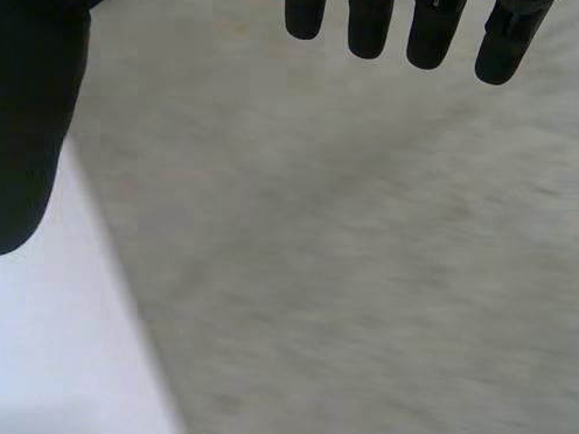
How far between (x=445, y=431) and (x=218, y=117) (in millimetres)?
549

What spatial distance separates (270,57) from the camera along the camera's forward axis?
759mm

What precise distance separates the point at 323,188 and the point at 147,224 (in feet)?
0.91

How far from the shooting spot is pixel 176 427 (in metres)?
0.60

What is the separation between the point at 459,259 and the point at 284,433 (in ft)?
1.03

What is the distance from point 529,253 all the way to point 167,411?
0.51 metres

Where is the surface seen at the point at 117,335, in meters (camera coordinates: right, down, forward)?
(-0.223, 0.153, 0.589)

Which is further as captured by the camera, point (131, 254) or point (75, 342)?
point (131, 254)

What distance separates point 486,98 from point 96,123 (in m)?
0.63

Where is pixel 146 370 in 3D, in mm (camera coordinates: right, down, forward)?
(-192, 207, 612)

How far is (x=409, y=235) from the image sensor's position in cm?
61.8

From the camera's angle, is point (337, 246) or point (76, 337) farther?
point (337, 246)

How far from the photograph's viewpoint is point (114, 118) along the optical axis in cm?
78.9

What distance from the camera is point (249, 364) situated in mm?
608

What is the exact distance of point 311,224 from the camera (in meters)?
0.65

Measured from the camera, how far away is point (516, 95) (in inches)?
25.60

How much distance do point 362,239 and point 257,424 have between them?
27.7 cm

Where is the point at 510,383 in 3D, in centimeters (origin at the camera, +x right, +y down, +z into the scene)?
(25.9, 19.5, 53.7)

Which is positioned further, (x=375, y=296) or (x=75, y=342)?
(x=375, y=296)

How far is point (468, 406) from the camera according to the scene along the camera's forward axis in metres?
0.54

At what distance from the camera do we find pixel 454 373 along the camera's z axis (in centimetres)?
55.3
